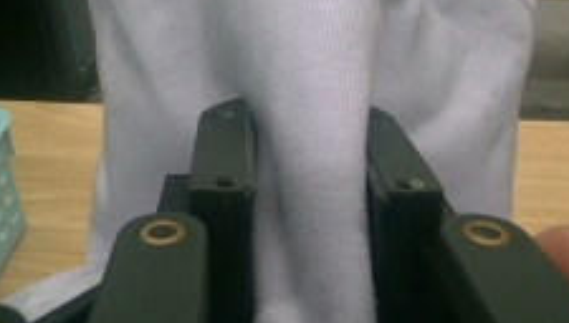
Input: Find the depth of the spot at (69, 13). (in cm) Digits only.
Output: 147.3
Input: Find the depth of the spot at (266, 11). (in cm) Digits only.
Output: 9.3
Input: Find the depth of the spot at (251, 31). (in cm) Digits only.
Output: 9.5
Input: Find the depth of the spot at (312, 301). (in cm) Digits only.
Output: 8.3
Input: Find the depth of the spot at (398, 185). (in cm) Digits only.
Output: 8.2
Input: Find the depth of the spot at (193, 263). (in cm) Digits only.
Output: 6.6
